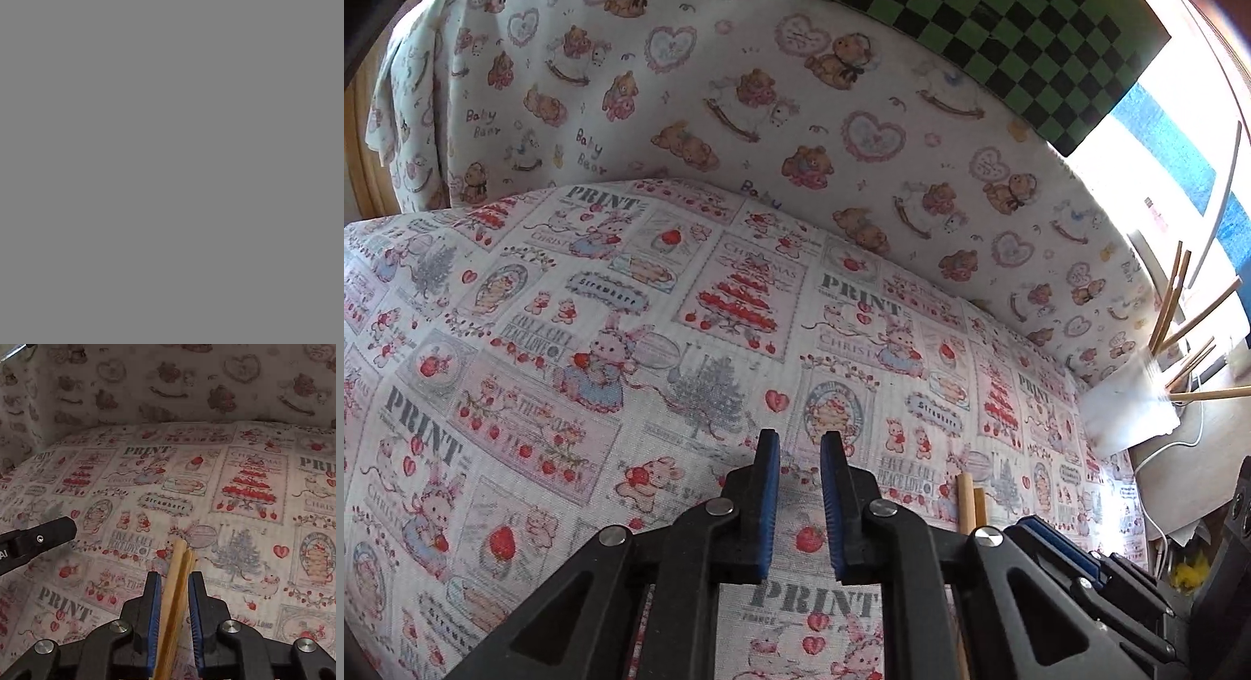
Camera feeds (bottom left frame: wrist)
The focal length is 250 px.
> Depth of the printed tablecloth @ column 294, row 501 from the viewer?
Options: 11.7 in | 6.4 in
6.4 in
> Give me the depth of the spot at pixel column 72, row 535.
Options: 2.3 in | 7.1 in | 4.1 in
7.1 in
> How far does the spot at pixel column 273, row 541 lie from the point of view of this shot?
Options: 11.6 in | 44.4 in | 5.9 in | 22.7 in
5.9 in
